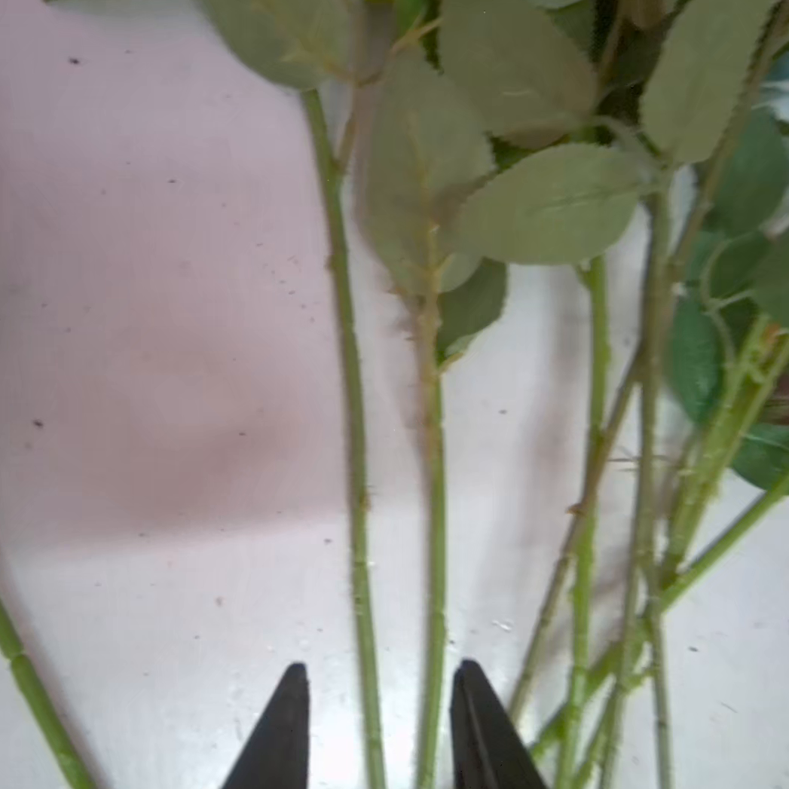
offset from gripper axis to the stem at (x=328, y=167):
Left by 0.013 m, then up by 0.080 m
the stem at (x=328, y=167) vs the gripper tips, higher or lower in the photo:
Higher
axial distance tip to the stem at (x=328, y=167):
0.112 m
